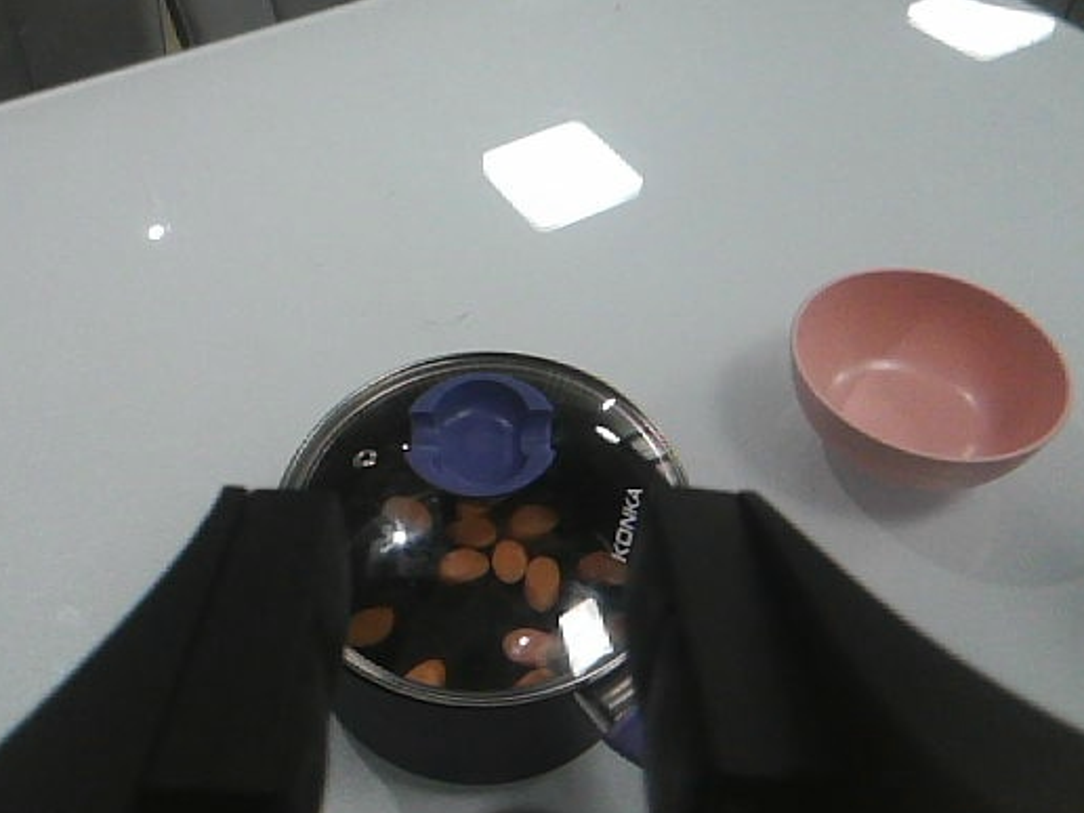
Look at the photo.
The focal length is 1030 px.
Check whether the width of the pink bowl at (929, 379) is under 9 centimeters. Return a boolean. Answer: False
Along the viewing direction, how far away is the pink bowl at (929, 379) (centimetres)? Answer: Somewhere near 56.9 centimeters.
